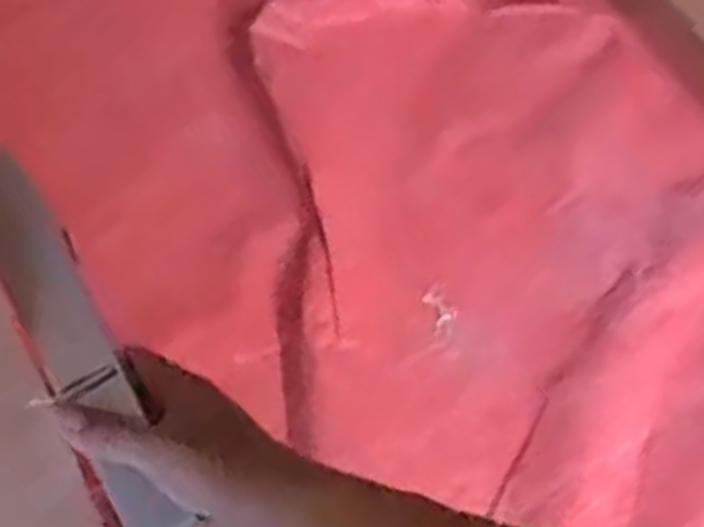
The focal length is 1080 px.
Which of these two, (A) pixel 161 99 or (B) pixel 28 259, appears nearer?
(B) pixel 28 259

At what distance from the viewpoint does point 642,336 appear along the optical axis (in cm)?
149.1

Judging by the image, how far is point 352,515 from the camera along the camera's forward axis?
0.493m

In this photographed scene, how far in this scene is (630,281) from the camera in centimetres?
147.5

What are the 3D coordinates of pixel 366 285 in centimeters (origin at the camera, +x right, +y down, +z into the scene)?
(2.0, 3.0, 150.6)

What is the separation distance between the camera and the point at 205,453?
51.0cm

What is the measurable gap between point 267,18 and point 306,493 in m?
1.151

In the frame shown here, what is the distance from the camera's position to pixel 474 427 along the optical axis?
1500mm

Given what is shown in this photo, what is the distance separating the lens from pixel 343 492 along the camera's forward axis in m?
0.496

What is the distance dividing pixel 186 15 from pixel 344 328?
1.662ft

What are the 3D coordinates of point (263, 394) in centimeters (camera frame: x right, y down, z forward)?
(-12.2, 18.0, 149.2)

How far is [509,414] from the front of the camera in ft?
4.901

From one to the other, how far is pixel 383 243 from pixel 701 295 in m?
0.443

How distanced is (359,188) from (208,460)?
1022 mm

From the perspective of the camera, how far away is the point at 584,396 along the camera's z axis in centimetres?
148.3

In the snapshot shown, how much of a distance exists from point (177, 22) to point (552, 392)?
74.6 cm

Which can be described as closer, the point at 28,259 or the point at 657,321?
the point at 28,259

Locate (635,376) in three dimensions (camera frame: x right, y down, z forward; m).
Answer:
(0.384, 0.153, 1.477)

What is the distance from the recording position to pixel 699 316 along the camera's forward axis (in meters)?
1.495

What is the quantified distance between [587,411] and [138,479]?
1059 millimetres
